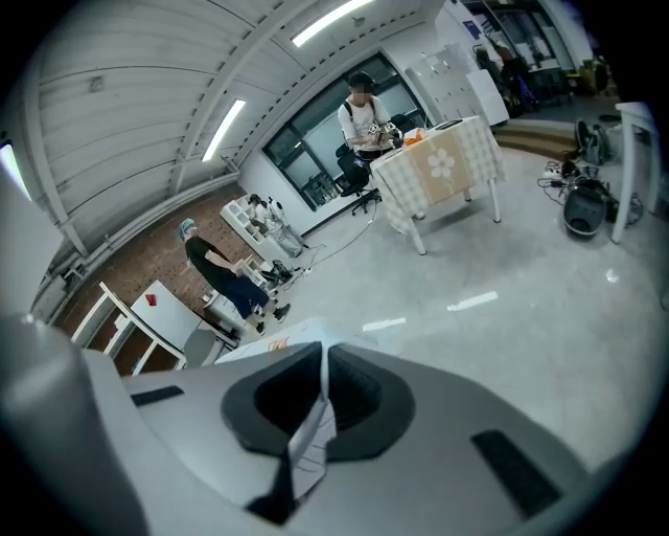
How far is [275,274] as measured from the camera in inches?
111.27

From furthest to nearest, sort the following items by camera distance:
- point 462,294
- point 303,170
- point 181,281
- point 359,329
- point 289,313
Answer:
point 303,170, point 181,281, point 289,313, point 359,329, point 462,294

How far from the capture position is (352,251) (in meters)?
1.978

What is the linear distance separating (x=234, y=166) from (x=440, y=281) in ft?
15.359

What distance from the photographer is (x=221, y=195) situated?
3292 millimetres

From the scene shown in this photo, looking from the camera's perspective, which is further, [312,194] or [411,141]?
[312,194]

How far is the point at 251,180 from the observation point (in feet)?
12.189

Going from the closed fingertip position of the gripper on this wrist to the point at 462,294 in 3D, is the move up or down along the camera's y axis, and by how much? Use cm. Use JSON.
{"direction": "down", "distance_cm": 10.3}

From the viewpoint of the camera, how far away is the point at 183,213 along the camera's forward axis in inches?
96.75

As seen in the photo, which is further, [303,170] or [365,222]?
[303,170]

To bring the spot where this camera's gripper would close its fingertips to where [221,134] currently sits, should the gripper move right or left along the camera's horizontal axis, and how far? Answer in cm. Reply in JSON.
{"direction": "left", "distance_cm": 153.8}

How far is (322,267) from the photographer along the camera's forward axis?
220.8 cm

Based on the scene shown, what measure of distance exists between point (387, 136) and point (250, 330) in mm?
2853

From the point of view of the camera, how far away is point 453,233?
1.078 metres

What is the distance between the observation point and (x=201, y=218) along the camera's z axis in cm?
275.9

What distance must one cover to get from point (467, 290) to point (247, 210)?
4144mm

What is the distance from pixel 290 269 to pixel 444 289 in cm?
261.0

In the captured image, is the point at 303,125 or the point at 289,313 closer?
the point at 289,313

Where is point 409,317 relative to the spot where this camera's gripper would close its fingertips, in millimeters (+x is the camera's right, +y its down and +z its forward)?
(530, 258, 786)

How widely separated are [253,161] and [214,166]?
0.984 meters

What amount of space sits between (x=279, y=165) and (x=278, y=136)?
0.740m

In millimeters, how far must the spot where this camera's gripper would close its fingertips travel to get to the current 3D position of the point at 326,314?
1375

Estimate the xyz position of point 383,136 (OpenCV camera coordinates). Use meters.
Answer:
(0.468, -1.063, 1.020)

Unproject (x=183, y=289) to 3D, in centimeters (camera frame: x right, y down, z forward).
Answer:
(-242.0, 36.9, 214.8)

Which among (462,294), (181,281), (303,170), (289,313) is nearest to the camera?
(462,294)

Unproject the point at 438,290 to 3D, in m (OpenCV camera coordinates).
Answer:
(0.721, 0.144, 0.876)

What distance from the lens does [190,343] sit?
108.0cm
